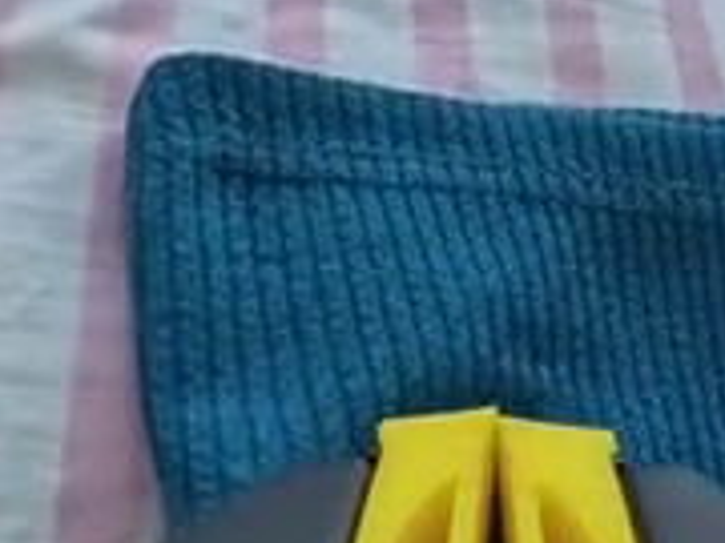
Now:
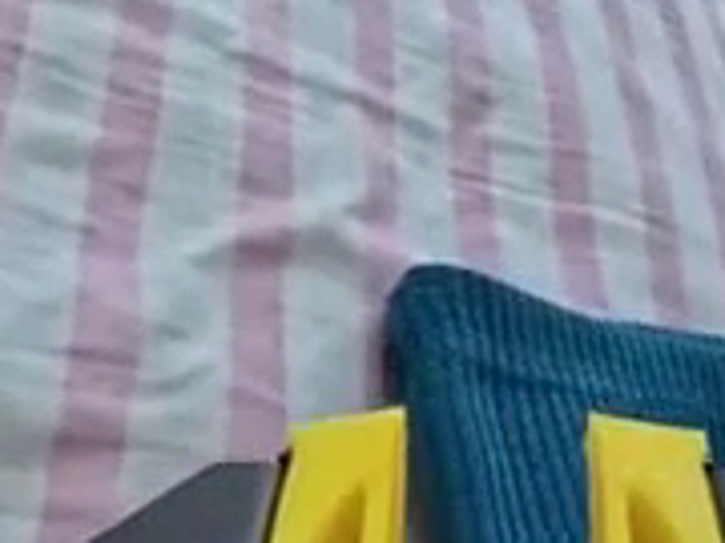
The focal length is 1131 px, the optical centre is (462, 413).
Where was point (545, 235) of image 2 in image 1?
[397, 17]
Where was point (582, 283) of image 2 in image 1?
[441, 64]
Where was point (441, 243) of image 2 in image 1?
[230, 40]
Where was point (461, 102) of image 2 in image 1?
out of view
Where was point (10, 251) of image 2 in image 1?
out of view
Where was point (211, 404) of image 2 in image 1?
out of view
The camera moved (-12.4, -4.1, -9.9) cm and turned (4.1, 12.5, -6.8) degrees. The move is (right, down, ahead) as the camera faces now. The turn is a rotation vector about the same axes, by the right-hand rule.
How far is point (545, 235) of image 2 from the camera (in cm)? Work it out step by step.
In image 1: (397, 17)
Lens distortion: too large to triangulate
Depth ≈ 46.8 cm
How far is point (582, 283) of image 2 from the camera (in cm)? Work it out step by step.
In image 1: (441, 64)
Lens distortion: too large to triangulate
Depth ≈ 46.9 cm
